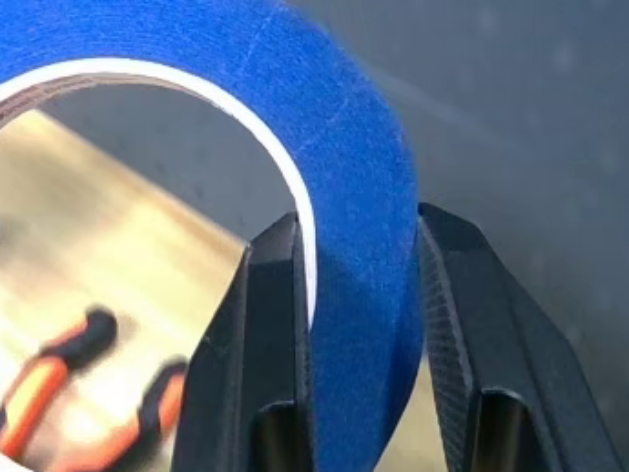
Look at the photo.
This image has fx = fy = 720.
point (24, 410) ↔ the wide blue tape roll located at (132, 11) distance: 195 millimetres
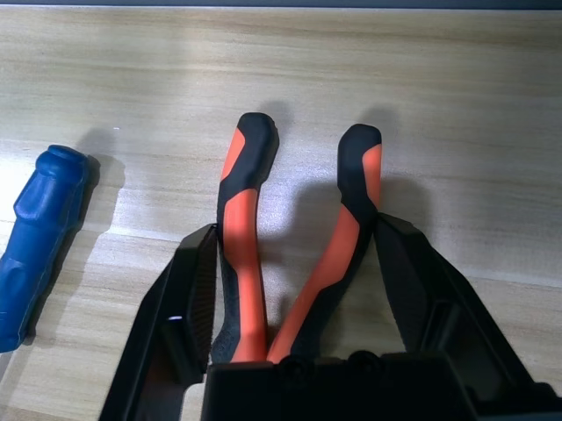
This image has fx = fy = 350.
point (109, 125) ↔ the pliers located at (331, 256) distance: 115 millimetres
